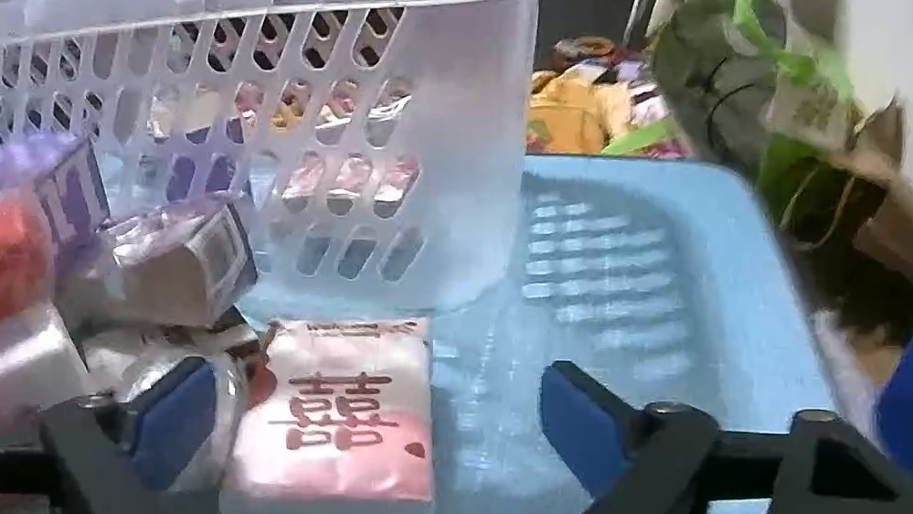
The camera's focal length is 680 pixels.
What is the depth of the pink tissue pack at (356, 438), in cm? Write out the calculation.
Real size ≈ 4.8 cm
Endpoints: (236, 438), (430, 438)
Apparent size = 430 - 236 = 194 px
Distance = focal length × real size / apparent size = 680 × 4.8 / 194 = 16.8 cm
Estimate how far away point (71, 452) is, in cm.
7.6
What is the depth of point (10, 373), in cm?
15.0
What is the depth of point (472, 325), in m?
0.24
